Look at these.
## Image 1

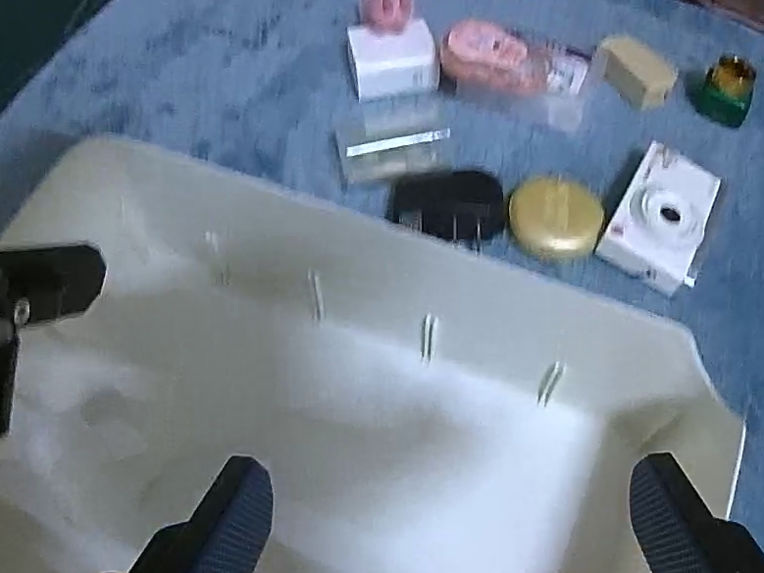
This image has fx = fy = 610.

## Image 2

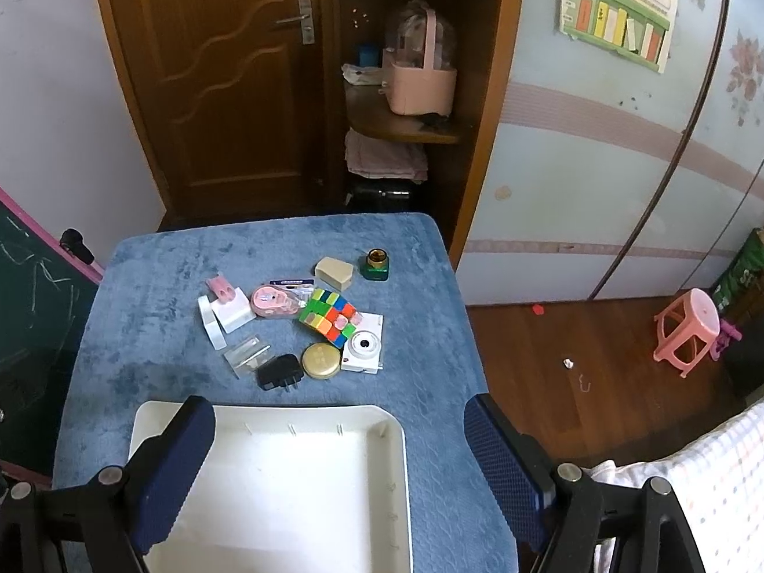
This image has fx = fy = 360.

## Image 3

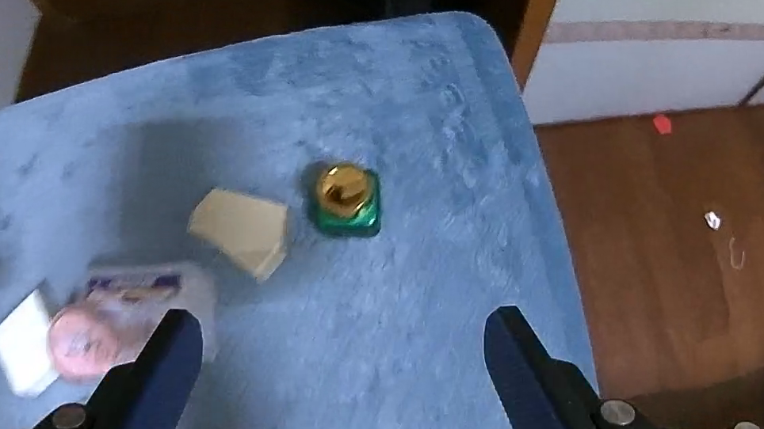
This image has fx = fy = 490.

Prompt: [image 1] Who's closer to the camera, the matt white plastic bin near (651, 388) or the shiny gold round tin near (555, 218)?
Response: matt white plastic bin

